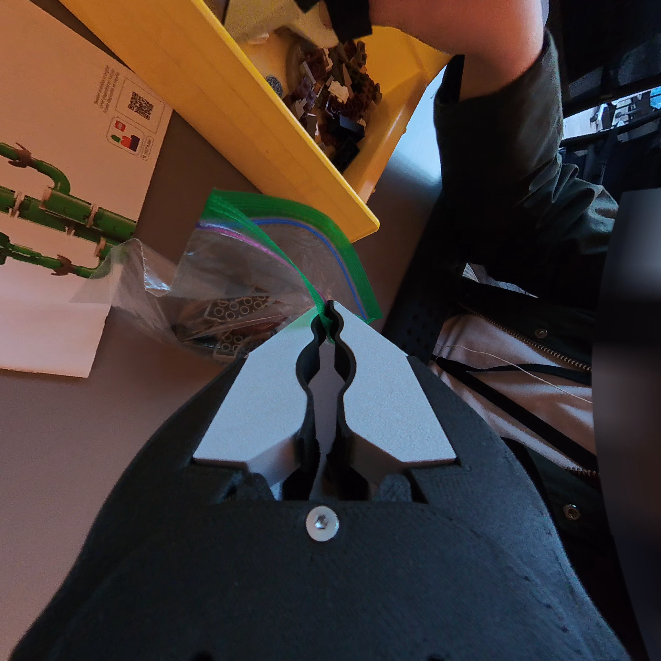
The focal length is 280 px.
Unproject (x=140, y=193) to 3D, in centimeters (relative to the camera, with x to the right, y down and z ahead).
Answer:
(-12.7, -9.2, 18.6)

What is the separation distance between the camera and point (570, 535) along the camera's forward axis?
23.8 centimetres

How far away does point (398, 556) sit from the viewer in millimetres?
46

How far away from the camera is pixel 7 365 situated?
15.7 cm

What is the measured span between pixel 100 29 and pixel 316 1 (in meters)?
0.122

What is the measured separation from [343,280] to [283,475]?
0.104 m

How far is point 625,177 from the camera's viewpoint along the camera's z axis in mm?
1214

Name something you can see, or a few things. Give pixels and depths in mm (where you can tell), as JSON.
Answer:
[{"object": "booklet", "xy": [53, 179], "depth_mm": 161}, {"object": "clear bag", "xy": [250, 286]}]

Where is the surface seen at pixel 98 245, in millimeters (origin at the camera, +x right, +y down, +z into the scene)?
(-147, -54, 176)

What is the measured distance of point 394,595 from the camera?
4.2 centimetres

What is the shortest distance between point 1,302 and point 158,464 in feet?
0.574

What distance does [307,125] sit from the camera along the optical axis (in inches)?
9.53

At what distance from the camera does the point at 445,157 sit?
0.983 ft

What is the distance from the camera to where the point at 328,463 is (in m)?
0.318

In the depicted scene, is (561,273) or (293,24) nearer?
(293,24)

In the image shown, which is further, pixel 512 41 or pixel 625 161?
pixel 625 161

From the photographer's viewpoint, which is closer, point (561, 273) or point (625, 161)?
point (561, 273)

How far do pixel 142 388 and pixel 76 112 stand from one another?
6.89 inches
